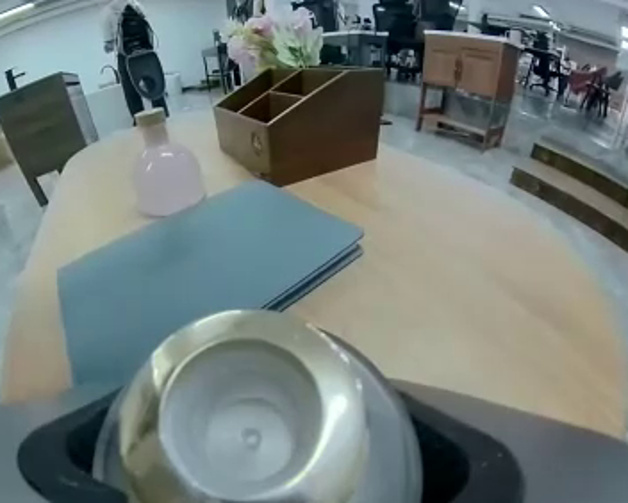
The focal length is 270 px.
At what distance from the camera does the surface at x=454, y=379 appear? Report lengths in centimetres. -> Close to 13.8 centimetres.
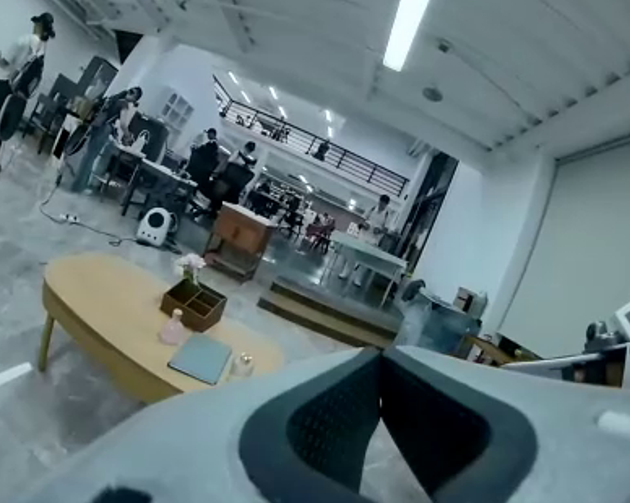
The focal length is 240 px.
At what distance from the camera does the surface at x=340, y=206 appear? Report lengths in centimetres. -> Close to 478.5 centimetres.
